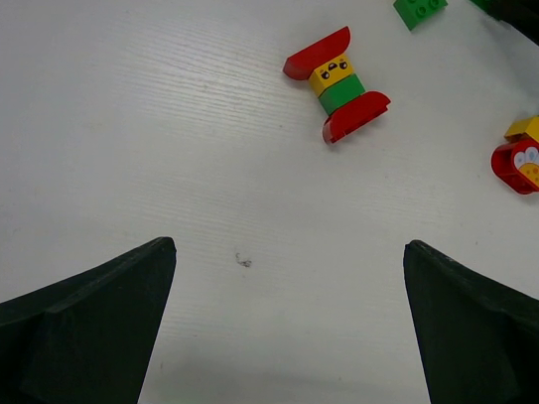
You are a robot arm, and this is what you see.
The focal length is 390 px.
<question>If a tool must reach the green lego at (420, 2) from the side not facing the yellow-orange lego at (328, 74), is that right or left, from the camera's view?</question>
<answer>right</answer>
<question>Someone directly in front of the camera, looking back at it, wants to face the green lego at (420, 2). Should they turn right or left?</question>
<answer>left</answer>
